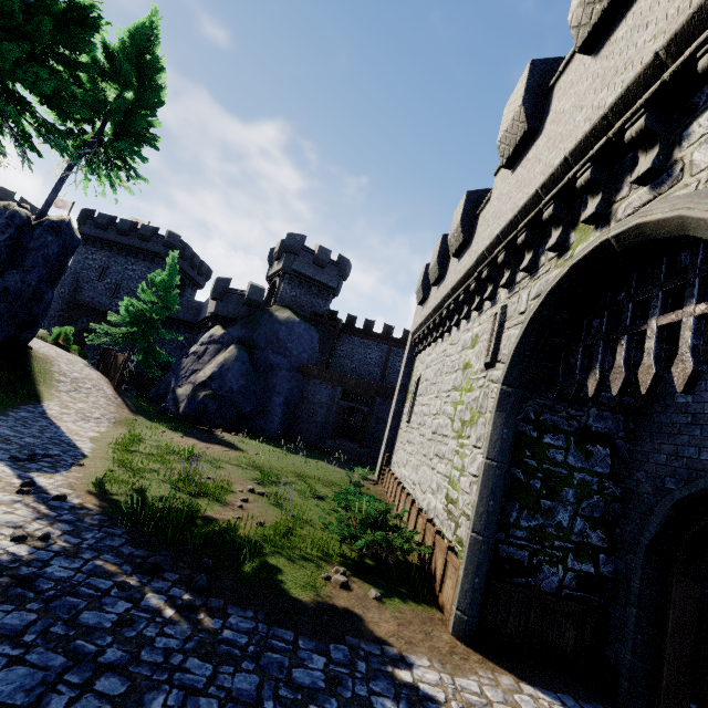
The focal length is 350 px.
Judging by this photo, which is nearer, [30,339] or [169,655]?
[169,655]

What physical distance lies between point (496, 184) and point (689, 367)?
26.5ft

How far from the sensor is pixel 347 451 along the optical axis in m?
25.0

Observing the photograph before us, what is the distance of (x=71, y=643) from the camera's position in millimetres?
4023

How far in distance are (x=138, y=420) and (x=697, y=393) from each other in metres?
20.4

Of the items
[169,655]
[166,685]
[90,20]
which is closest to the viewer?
[166,685]

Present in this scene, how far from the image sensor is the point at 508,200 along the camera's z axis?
8734mm

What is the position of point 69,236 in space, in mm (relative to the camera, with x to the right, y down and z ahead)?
(-13805, -5710, 17156)

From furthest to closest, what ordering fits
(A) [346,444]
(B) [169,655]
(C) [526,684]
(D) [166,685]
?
(A) [346,444] > (C) [526,684] > (B) [169,655] > (D) [166,685]

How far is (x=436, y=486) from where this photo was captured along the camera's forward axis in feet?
33.3

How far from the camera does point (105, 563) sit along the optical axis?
223 inches

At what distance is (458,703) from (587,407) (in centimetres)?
534

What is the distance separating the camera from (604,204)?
17.7ft

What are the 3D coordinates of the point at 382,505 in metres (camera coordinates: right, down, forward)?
(0.75, 4.03, 9.45)

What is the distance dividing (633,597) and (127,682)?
728cm

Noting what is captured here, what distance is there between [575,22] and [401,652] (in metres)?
10.8

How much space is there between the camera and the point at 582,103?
6.06m

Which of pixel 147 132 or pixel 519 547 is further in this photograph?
pixel 147 132

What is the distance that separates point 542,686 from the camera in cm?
554

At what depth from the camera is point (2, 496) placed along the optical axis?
695 cm

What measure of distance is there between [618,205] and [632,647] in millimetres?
6852

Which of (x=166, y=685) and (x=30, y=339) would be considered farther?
(x=30, y=339)

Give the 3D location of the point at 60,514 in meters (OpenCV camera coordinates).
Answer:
(-5.66, 3.10, 6.82)
